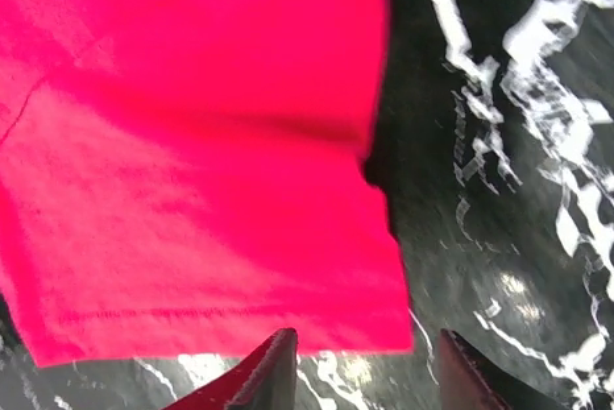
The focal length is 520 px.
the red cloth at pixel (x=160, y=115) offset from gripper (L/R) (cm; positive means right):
-7.3
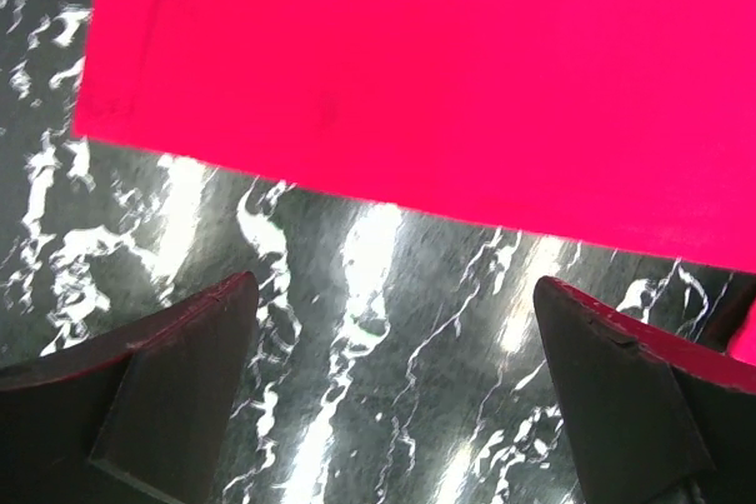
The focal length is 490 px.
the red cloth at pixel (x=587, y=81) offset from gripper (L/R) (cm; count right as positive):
+9.3
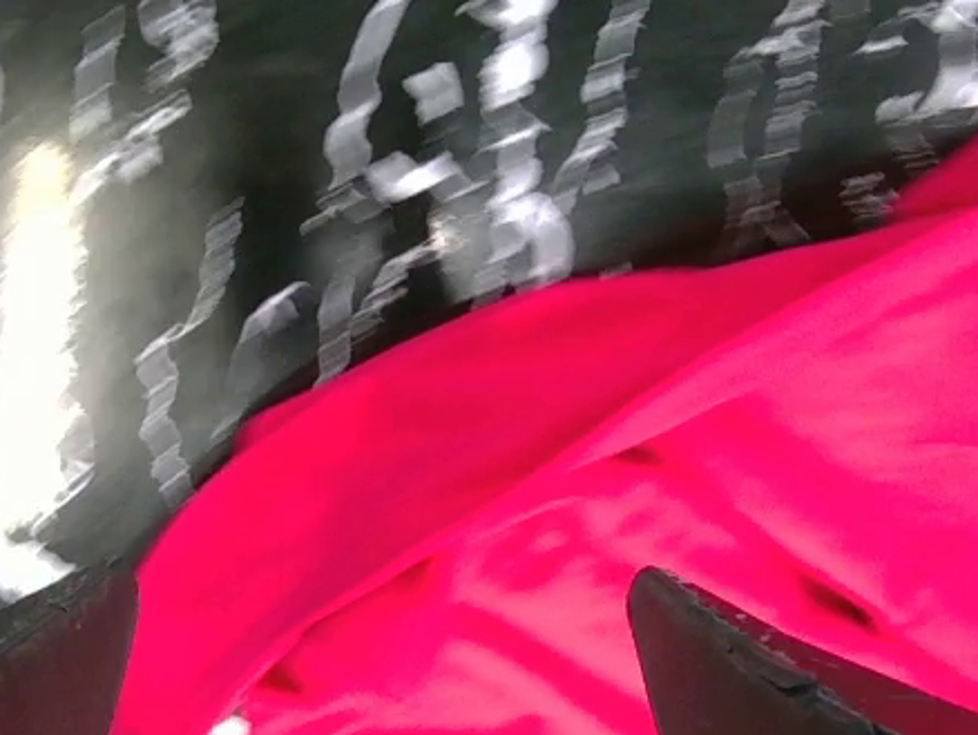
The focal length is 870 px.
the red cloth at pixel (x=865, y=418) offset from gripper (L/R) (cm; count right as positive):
+14.0
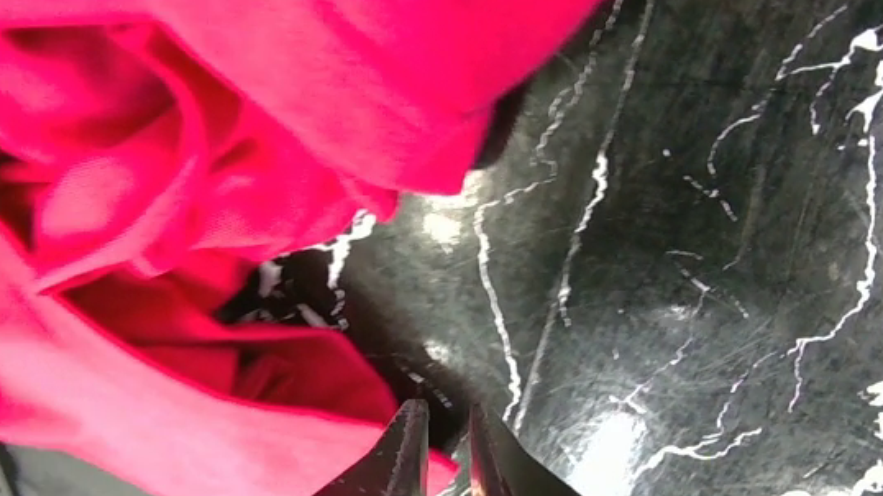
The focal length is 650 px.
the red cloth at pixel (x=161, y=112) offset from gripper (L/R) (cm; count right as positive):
-6.1
